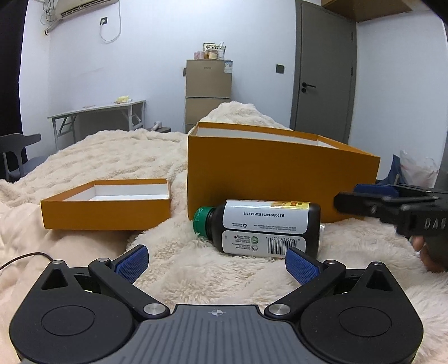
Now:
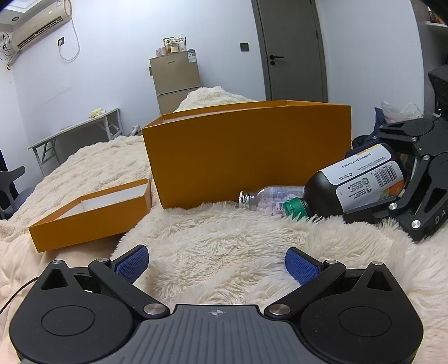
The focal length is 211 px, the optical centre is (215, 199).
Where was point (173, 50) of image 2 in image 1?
[211, 57]
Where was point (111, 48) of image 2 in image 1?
[151, 39]
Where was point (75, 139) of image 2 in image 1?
[96, 120]
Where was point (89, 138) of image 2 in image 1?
[109, 123]
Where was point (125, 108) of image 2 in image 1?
[151, 102]
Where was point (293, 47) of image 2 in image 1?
[327, 79]
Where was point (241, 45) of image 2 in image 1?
[277, 66]
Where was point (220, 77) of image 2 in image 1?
[251, 93]
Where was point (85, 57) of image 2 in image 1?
[123, 42]
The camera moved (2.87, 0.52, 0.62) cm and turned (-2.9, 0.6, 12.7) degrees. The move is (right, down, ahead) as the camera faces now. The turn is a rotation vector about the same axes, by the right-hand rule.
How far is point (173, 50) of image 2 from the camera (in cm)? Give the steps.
In image 1: (211, 57)
Lens distortion: too large to triangulate
Estimated depth ≈ 125.5 cm
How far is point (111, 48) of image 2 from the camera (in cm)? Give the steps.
In image 1: (151, 39)
Lens distortion: too large to triangulate
Estimated depth ≈ 133.6 cm
